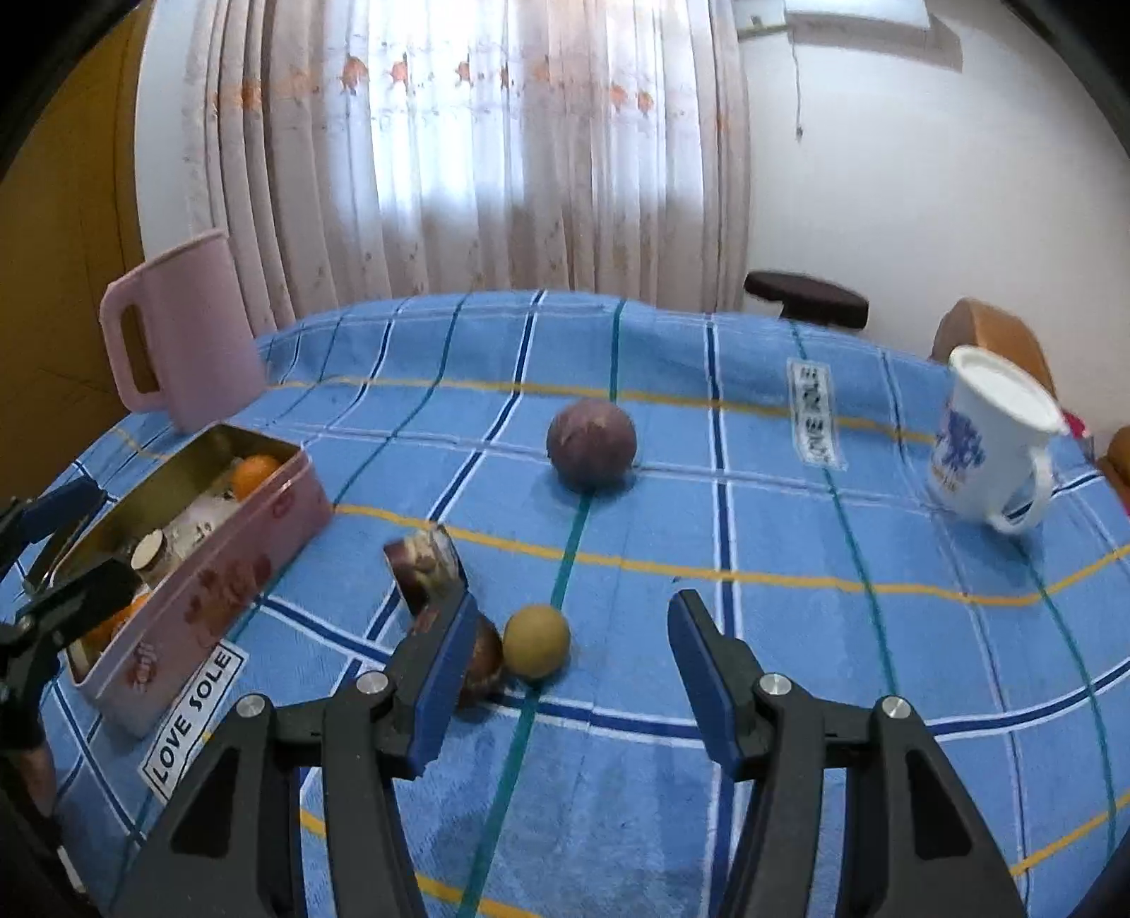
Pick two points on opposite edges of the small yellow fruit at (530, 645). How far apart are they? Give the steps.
True size ≈ 2.6 cm
Endpoints: (502, 645), (571, 645)
Size in pixels = 571 - 502 = 69 px
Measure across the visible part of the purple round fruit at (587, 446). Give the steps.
True size ≈ 4.9 cm
Endpoints: (546, 446), (636, 446)
Size in pixels = 636 - 546 = 90 px
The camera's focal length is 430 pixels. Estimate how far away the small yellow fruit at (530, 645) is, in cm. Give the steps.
Depth = focal length · true size / size in pixels = 430 · 2.6 / 69 = 16.2 cm
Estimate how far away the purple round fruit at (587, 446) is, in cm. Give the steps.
Depth = focal length · true size / size in pixels = 430 · 4.9 / 90 = 23.4 cm
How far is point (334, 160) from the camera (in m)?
0.729
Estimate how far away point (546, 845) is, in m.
0.104
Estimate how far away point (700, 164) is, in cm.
150.9
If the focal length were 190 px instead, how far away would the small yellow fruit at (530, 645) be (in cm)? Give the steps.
Depth = focal length · true size / size in pixels = 190 · 2.6 / 69 = 7.2 cm
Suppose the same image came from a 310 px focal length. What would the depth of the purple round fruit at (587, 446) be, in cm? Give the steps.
Depth = focal length · true size / size in pixels = 310 · 4.9 / 90 = 16.9 cm
